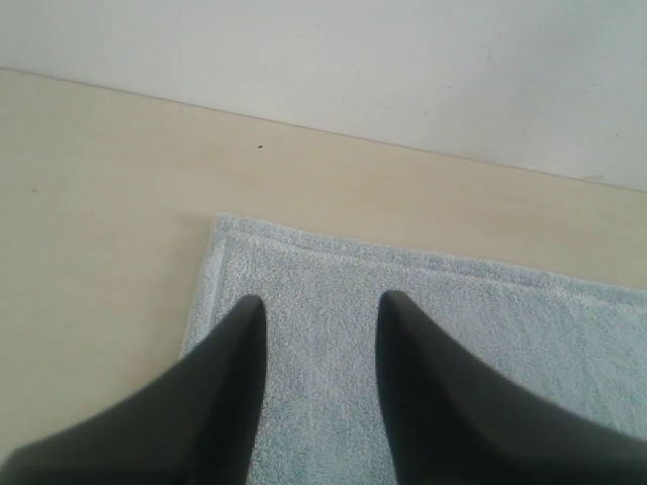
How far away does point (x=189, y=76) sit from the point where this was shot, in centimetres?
52.7 centimetres
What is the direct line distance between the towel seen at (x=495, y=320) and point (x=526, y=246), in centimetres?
10.8 centimetres
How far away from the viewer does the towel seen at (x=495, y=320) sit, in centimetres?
43.1 centimetres
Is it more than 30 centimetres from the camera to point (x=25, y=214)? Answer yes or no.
Yes
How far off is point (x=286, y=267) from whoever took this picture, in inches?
17.0 inches
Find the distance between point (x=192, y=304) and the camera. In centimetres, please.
39.1 centimetres
